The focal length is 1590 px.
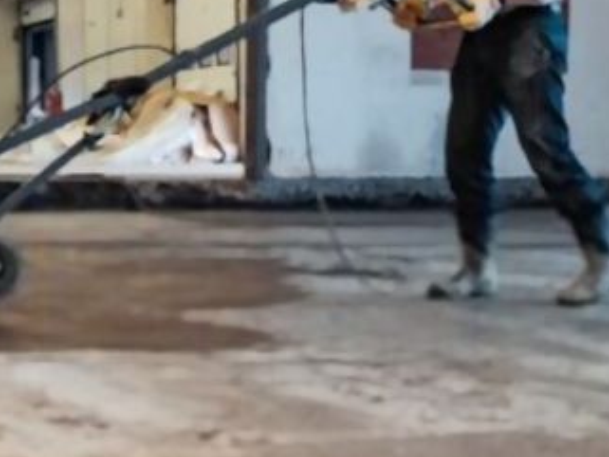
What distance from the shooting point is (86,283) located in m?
4.95

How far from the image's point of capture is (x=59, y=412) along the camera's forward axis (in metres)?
2.68

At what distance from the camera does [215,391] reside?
2.92 metres

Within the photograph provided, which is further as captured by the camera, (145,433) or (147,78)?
(147,78)

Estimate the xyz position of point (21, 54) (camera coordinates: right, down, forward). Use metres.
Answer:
(-4.55, -2.82, 25.43)

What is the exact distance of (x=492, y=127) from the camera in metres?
4.46

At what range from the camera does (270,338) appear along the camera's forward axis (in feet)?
12.1

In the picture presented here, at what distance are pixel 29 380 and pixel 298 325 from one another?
1068 millimetres

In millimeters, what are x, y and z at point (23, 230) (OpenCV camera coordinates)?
(-1328, 8, 7456)

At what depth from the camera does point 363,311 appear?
422cm

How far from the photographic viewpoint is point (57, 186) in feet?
31.0

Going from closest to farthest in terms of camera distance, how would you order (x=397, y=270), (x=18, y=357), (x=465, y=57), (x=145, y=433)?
(x=145, y=433) → (x=18, y=357) → (x=465, y=57) → (x=397, y=270)

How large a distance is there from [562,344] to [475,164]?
97 centimetres

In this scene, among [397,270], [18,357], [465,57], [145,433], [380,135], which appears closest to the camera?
[145,433]

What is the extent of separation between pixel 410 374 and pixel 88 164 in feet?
27.9

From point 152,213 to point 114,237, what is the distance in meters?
2.17

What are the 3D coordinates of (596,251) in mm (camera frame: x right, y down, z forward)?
(795, 64, 4435)

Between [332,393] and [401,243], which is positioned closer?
[332,393]

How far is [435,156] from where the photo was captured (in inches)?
398

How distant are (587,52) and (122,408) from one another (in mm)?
8028

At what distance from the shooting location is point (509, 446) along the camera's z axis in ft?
8.10

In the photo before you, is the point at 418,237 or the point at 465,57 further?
the point at 418,237

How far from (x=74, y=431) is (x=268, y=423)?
323 millimetres
